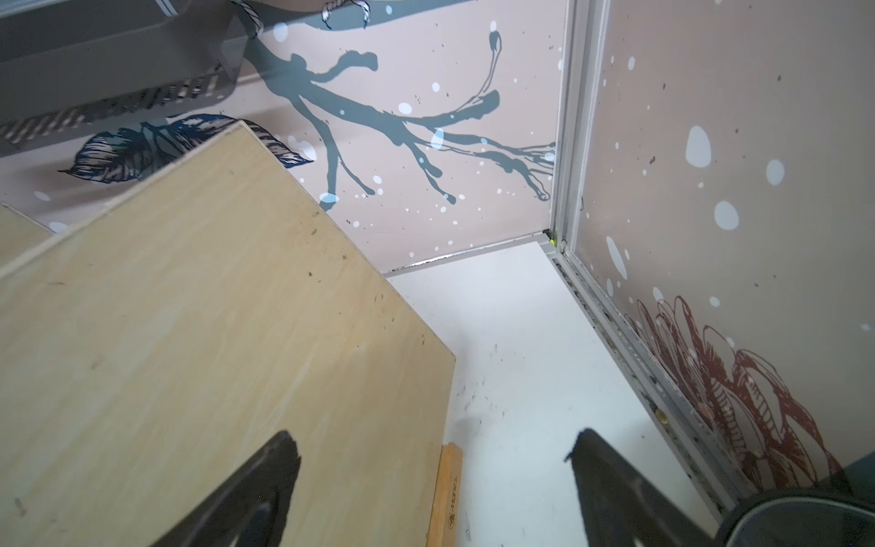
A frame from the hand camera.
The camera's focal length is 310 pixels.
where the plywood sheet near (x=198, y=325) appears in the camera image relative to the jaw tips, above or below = above
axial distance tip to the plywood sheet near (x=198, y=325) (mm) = 71
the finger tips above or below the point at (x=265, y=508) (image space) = above
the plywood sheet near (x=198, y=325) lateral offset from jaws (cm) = 13 left
